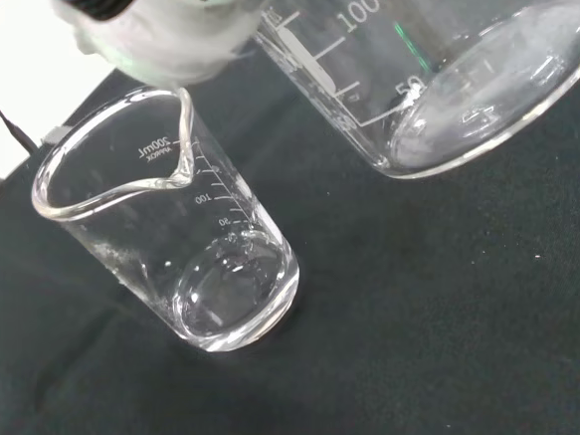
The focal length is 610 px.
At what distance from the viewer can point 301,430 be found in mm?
221

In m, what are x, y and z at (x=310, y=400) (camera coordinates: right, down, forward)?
(0.008, 0.069, 0.228)

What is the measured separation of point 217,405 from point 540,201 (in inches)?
6.07

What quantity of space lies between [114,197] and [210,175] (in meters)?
0.036

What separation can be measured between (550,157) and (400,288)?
0.087 meters

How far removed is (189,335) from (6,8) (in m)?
0.600

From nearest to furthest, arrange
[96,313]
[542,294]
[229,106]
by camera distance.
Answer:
1. [542,294]
2. [96,313]
3. [229,106]

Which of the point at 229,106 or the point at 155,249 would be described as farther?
the point at 229,106

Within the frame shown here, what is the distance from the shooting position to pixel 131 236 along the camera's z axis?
0.712 feet

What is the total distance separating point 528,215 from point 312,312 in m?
0.096

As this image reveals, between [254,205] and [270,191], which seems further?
[270,191]

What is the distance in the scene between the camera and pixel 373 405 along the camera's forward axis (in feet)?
0.709

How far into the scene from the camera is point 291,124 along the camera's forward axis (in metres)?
0.367

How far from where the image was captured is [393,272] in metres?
0.254

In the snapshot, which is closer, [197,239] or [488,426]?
[488,426]

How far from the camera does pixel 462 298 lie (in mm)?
231

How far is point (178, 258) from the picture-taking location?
0.231m

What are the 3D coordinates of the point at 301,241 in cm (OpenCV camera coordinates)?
(0.6, 1.2, 29.2)

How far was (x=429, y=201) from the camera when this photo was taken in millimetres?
274

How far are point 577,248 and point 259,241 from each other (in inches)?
4.80

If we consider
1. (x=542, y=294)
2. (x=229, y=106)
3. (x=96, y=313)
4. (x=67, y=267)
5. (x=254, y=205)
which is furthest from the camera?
(x=229, y=106)

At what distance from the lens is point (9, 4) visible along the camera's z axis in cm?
70.7

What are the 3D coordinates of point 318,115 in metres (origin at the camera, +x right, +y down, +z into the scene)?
(0.017, -0.061, 0.361)
